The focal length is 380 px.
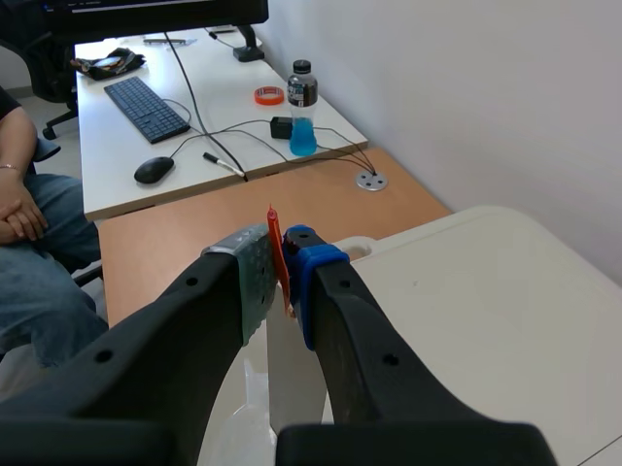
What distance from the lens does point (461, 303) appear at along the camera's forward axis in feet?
1.298

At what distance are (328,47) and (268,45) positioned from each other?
51.5 cm

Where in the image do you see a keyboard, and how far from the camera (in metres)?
(149, 106), 1.105 metres

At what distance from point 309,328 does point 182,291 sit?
0.040 m

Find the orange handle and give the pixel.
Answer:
(277, 254)

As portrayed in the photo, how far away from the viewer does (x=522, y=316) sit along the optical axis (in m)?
0.383

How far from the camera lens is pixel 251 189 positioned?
87.1 centimetres

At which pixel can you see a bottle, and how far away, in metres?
(302,95), 0.846 metres

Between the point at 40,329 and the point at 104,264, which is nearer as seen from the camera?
the point at 104,264

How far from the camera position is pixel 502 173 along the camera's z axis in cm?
67.5

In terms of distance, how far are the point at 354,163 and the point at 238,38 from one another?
957 mm

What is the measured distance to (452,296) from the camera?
0.401 meters

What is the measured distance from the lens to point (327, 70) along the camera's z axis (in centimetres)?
114.0

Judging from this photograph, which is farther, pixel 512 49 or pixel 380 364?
pixel 512 49

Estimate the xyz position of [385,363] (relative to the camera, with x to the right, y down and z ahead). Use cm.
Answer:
(1.2, 2.3, 6.7)

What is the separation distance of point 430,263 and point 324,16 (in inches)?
35.76

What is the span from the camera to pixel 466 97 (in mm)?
698

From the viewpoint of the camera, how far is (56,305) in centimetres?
86.5

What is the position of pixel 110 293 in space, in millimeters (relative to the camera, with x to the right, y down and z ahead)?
(-363, 111, 663)

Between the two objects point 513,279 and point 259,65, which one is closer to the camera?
point 513,279
